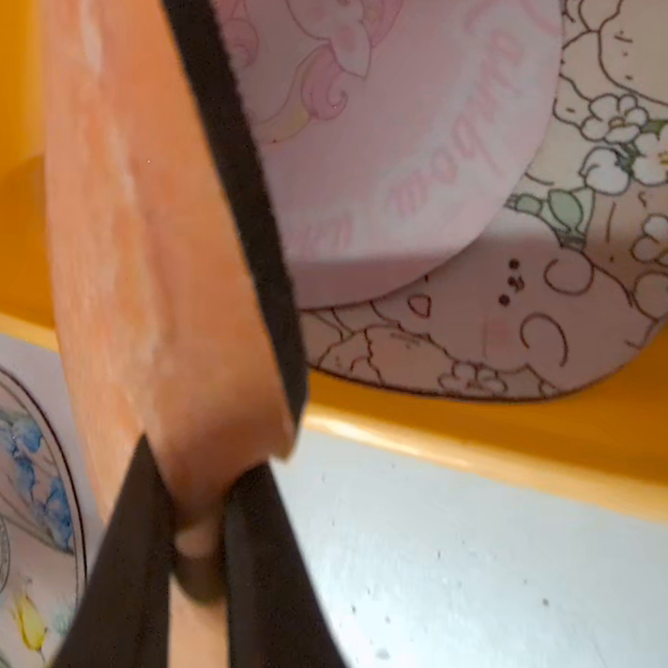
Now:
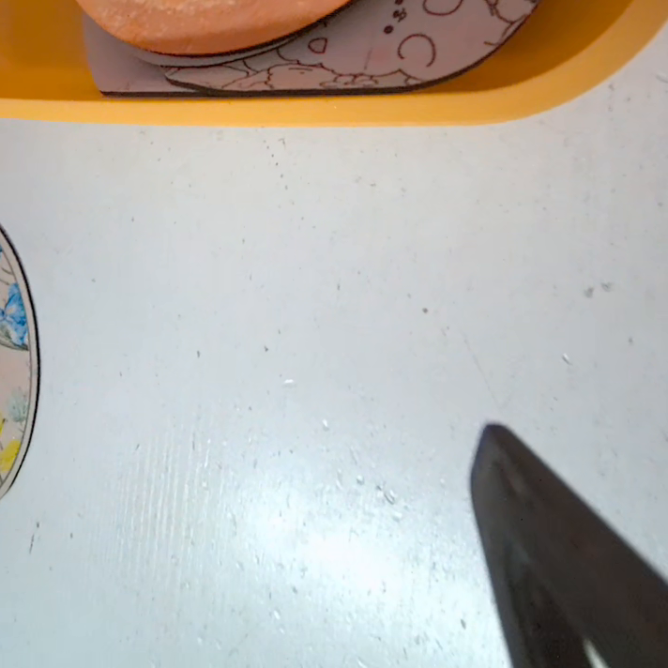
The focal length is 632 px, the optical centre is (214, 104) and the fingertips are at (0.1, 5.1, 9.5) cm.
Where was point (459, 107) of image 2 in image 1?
[638, 494]
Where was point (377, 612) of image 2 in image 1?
out of view
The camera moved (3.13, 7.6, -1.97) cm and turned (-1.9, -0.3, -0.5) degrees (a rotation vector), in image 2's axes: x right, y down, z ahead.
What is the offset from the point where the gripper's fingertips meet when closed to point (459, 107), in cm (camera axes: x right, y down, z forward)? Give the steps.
In image 1: (638, 494)
Lens distortion: small
Without the rotation = (638, 494) rotated by (1.9, 0.3, 0.5) degrees = (631, 471)
Shift in y = 471 - 107 = 364 px
Pixels from centre = 471 - 104 = 367 px
Depth = (focal length · move down - pixels from centre · move ahead) / shift = (632 · 7.6 - 367 · (-1.97)) / 364 = (4803.2 - (-722.99)) / 364 = 5526.19 / 364 = 15.2 cm
Right of the camera = (x - centre x) · depth / focal length = (459 - 214) · 15.2 / 632 = 5.9 cm
Down from the camera = (y - centre y) · depth / focal length = (107 - 104) · 15.2 / 632 = 0.1 cm
From the fingertips = (right, down, depth) - fingertips = (5.9, 0.1, 15.2) - (0.1, 5.1, 9.5) = (5.8, -5.0, 5.7) cm
Between the fingers? no
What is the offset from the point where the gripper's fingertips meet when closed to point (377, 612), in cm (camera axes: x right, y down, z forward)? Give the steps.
In image 1: out of view, so can't triangulate
Depth by eye ≈ 23.4 cm
Right of the camera ≈ 6.1 cm
Down from the camera ≈ 17.6 cm
From the fingertips = (right, down, depth) - fingertips = (6.1, 17.6, 23.4) - (0.1, 5.1, 9.5) = (6.0, 12.5, 13.9) cm
Between the fingers? no
